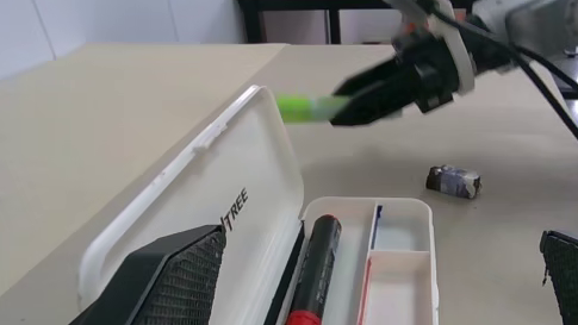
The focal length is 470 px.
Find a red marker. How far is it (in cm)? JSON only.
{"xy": [306, 311], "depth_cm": 24.9}
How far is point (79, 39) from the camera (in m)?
0.806
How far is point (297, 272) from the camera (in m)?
0.294
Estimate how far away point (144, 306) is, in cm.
6.6
